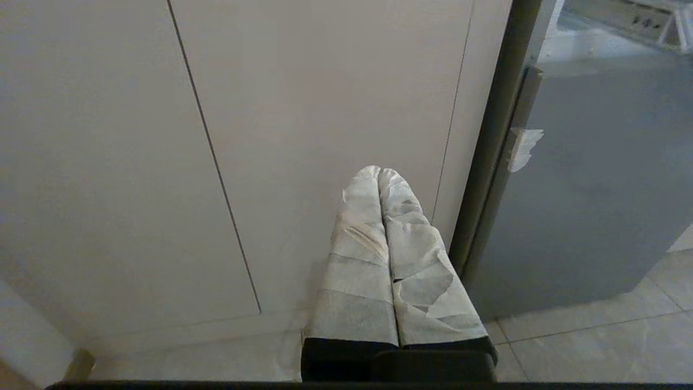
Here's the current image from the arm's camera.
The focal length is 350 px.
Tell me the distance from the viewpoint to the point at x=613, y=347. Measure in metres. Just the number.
1.033
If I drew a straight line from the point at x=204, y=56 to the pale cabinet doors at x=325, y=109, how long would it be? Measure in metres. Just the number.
0.208
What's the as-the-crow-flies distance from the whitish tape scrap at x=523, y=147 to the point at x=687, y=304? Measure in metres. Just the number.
1.007
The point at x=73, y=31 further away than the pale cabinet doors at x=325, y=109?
no
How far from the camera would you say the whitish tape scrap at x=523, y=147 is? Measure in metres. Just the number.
0.648
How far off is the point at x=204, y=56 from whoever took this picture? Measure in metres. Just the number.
0.531
